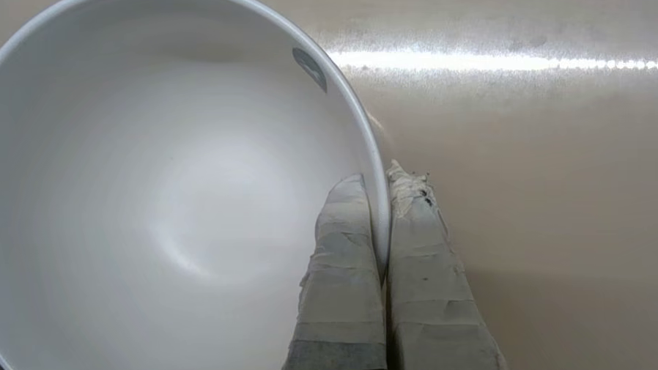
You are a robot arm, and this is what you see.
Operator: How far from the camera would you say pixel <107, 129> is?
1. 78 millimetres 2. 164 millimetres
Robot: 2.
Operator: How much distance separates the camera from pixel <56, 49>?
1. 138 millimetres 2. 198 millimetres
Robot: 1.
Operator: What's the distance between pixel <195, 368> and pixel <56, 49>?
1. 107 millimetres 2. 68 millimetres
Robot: 1.
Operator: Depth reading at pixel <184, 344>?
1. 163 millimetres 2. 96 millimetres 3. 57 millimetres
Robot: 1.
